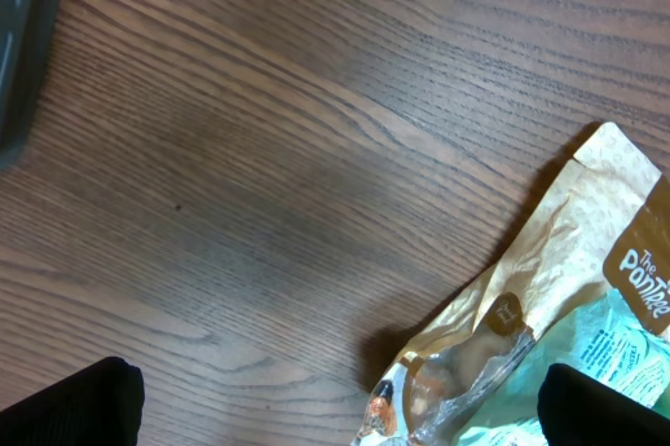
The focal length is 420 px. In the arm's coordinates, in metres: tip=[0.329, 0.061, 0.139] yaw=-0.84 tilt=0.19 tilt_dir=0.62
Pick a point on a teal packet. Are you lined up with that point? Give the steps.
Teal packet: pixel (598, 341)
Going straight down, the gripper lands at: (329, 226)
Offset right in the image ≈ 0.128 m
Offset up in the image ≈ -0.043 m
Image right, in the arm's axes = (cos(yaw), sin(yaw)) = (cos(-0.84), sin(-0.84)) = (0.667, -0.745)
Image up, in the arm's axes = (-sin(yaw), cos(yaw)) = (0.745, 0.667)
Move = offset right × image right + offset up × image up = 0.128 × (0.667, -0.745) + (-0.043) × (0.745, 0.667) = (0.053, -0.124) m
New position = tip + move = (0.329, 0.061) + (0.053, -0.124) = (0.382, -0.063) m
Distance to move = √(0.053² + (-0.124)²) = 0.135 m
Lined up (within 0.02 m)? 0.135 ≥ 0.02, so no
